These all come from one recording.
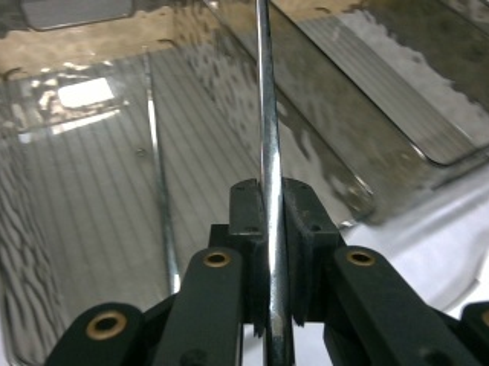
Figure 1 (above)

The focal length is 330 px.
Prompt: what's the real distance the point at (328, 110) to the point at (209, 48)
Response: I'd say 10.4 cm.

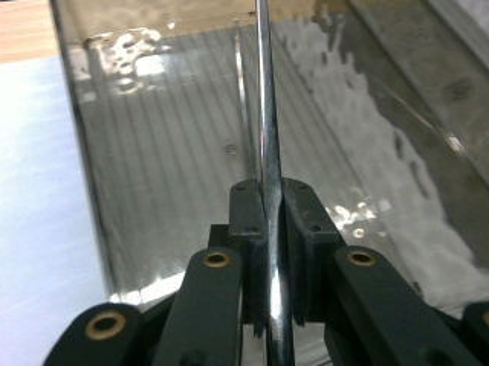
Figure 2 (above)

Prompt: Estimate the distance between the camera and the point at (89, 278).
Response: Looks like 17.3 cm.

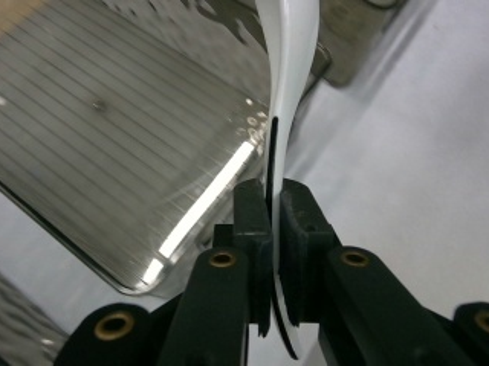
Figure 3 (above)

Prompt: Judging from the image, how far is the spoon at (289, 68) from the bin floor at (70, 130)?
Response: It comes to 19.7 cm.

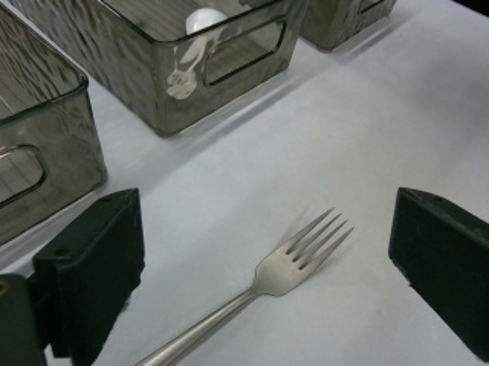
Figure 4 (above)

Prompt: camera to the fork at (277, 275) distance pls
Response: Looks like 19.2 cm.

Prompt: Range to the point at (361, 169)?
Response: Approximately 25.2 cm.

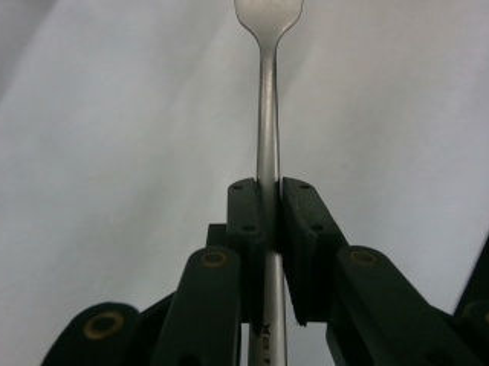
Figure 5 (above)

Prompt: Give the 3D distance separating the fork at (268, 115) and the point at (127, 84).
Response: Around 8.9 cm, point to point.

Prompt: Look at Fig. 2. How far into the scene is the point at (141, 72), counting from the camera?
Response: 24.0 cm.

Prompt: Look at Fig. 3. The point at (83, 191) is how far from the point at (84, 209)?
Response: roughly 1.3 cm

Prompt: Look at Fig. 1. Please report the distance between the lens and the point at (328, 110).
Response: About 23.1 cm from the camera.

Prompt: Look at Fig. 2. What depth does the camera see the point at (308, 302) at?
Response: Somewhere near 7.8 cm.

